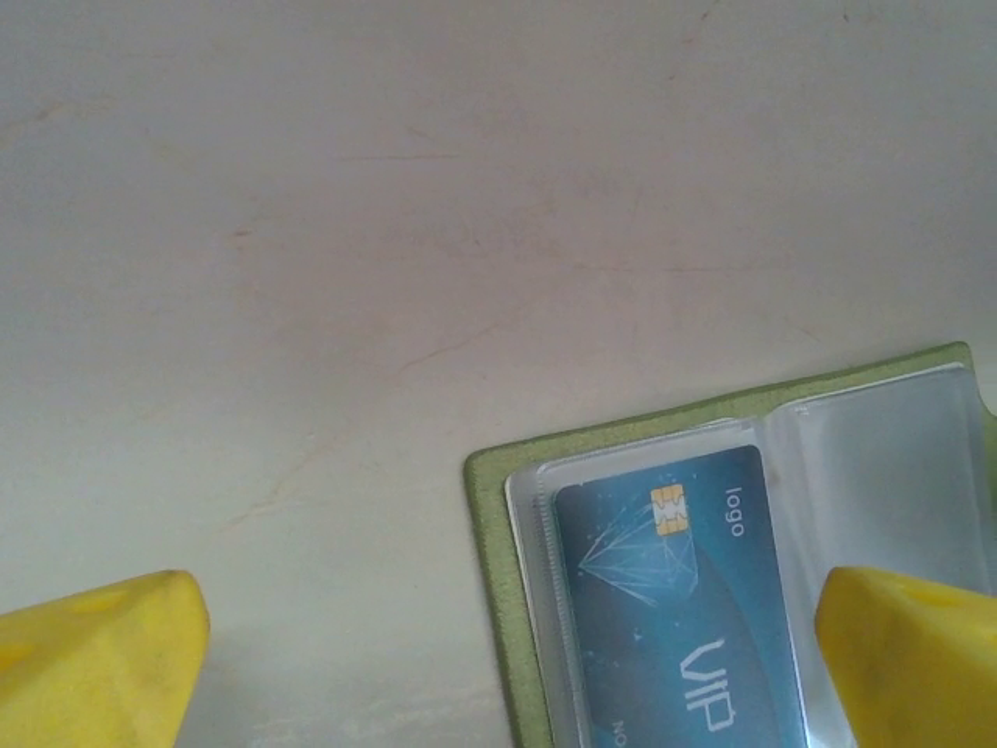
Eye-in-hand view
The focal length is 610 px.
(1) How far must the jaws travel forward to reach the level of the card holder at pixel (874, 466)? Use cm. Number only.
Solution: 7.9
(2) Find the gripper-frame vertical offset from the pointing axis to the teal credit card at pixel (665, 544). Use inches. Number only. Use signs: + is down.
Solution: +1.1
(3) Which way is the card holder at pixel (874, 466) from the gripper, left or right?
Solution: right
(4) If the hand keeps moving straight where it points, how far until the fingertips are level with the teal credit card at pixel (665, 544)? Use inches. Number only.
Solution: 1.8
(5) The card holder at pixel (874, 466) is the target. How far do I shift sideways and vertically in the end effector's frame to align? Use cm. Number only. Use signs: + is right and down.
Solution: +10.7, +2.9
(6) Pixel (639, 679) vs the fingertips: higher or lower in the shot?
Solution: lower
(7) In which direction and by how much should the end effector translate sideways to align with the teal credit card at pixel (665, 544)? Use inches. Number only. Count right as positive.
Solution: +1.5
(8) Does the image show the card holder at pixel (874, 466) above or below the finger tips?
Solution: above
